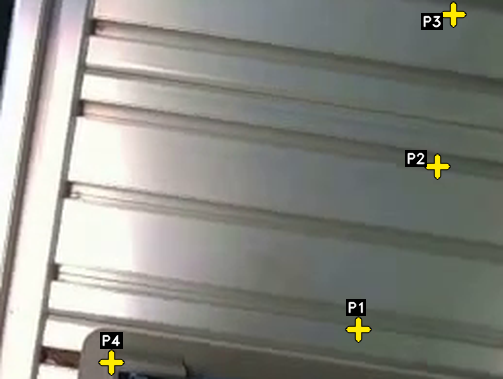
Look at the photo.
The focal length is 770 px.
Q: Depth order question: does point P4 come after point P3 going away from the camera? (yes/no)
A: No.
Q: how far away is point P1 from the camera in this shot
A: 36.8 centimeters.
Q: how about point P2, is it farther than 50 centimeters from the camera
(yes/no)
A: No.
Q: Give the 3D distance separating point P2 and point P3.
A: 7.3 centimeters.
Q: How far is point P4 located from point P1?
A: 11.8 centimeters.
